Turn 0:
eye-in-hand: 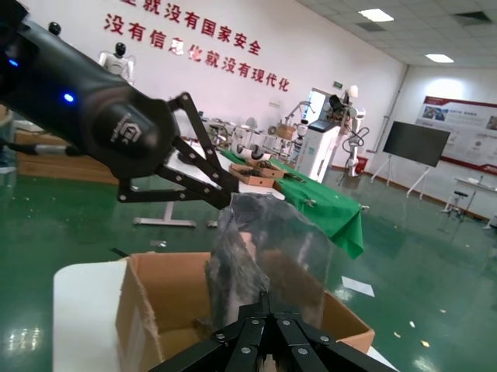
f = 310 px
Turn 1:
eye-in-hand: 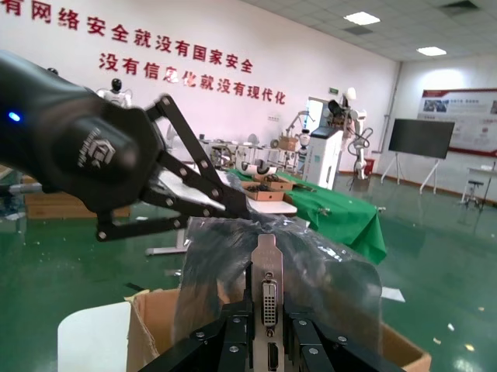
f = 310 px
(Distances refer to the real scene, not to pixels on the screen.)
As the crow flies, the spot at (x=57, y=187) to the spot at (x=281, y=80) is 7.2 m.
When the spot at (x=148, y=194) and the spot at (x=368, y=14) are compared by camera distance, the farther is the spot at (x=368, y=14).
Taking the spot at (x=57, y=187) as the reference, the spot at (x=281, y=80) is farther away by 6.7 m.
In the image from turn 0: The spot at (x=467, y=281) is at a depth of 3.1 m.
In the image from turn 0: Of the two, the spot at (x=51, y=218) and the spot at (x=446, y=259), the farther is the spot at (x=446, y=259).
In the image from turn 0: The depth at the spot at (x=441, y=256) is 3.7 m.
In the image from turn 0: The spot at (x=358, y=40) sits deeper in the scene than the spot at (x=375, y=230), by 3.2 m.
